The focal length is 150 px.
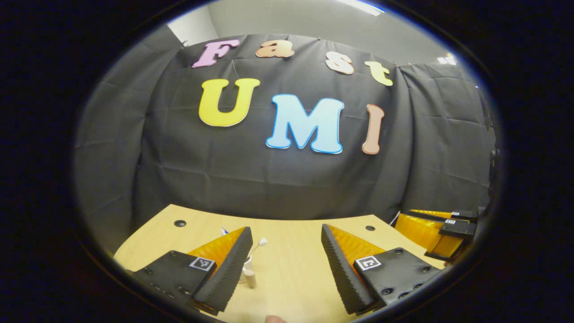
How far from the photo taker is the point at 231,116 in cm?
69.8

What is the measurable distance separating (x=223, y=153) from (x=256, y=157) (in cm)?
18.6

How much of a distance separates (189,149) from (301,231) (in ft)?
2.509

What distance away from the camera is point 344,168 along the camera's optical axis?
2.558 feet

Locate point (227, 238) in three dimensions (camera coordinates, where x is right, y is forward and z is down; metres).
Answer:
(-0.055, 0.106, 0.076)

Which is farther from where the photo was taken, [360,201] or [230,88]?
[360,201]

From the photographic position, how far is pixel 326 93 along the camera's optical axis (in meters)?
0.726

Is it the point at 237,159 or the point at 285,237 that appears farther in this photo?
the point at 237,159

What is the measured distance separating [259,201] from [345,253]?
2.375ft

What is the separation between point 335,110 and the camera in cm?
73.1

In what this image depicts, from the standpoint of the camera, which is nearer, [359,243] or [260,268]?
[359,243]

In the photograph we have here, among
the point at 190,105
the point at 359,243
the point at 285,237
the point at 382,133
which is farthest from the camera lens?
the point at 382,133

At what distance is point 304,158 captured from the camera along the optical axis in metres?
0.749

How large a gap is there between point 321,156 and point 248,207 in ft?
1.690

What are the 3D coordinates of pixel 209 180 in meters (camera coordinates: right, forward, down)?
(-0.435, 0.707, 0.096)

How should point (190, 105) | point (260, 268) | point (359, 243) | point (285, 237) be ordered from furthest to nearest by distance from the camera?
point (190, 105) > point (285, 237) > point (260, 268) > point (359, 243)

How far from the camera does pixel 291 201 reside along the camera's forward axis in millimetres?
770

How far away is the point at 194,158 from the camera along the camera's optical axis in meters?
0.680

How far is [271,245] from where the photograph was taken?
0.458 meters

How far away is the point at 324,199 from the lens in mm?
789

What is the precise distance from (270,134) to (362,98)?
0.640 m

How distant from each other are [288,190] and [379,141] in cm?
67.3

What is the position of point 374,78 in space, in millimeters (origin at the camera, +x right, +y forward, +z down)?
(624, 714, -710)
